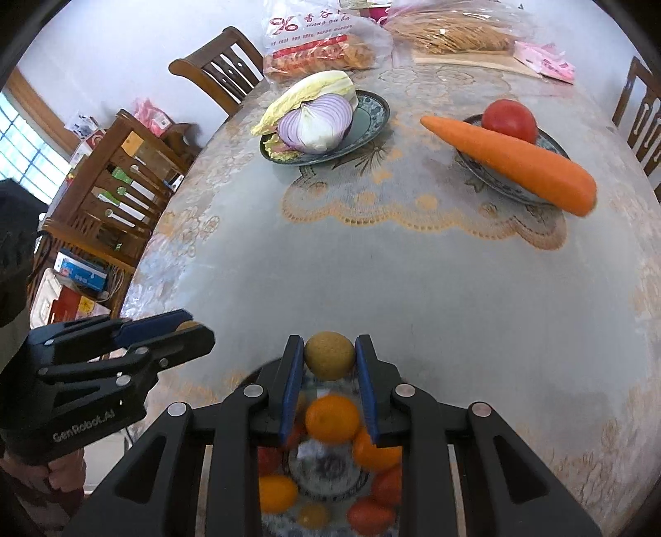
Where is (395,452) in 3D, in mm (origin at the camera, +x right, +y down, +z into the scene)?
(38, 104, 121)

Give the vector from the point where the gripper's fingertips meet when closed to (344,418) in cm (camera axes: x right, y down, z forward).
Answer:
(0.7, 4.9, 0.8)

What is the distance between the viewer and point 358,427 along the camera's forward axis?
13.9 centimetres

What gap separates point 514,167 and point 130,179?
83.9 cm

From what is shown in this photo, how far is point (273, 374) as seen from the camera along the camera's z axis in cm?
8.8

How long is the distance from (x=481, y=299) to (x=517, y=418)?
0.322ft

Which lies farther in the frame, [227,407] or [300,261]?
[300,261]

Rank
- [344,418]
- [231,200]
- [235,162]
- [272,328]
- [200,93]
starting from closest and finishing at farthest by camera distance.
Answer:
[344,418] → [272,328] → [231,200] → [235,162] → [200,93]

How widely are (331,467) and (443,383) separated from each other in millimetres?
102

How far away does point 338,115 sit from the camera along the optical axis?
23.7 centimetres

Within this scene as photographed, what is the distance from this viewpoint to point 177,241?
1.016ft

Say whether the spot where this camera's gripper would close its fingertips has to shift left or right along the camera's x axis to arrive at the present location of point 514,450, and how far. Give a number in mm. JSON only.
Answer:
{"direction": "right", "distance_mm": 51}

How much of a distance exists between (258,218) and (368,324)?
6.67 inches

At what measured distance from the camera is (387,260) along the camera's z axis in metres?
0.21

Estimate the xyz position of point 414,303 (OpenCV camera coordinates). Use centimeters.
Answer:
(6.3, 2.0, 18.6)

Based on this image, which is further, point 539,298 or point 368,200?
point 368,200

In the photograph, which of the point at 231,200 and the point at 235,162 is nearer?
the point at 231,200

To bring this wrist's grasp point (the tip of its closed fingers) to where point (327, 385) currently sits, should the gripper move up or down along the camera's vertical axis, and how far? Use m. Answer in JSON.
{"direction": "down", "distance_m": 0.041}

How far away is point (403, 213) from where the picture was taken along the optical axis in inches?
8.63

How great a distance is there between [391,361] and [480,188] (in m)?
0.18

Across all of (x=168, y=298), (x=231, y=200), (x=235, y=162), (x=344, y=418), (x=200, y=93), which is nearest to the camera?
(x=344, y=418)

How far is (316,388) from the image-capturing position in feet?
0.57

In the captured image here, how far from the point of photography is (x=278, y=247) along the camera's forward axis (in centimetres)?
24.6

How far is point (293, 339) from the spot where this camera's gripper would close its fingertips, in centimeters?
2.4

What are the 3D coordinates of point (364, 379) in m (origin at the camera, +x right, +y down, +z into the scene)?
(0.013, 0.039, 0.091)

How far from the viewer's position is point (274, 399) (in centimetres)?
7.6

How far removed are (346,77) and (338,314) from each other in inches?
11.75
